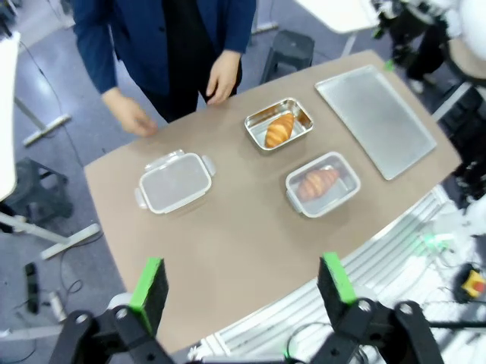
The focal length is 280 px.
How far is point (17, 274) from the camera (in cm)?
143.5
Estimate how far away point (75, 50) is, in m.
2.142
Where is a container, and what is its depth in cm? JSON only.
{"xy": [346, 187], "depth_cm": 75.3}
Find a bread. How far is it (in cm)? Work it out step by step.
Pixel: (279, 130)
Edges: (274, 121), (285, 140)
Span in pixels = √((285 − 274)² + (140 − 121)²) = 22 px
Actual span ≈ 6.5 cm
Distance = focal length × actual span ÷ span in pixels = 280 × 6.5 ÷ 22 = 82.7 cm
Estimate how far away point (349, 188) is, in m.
0.743
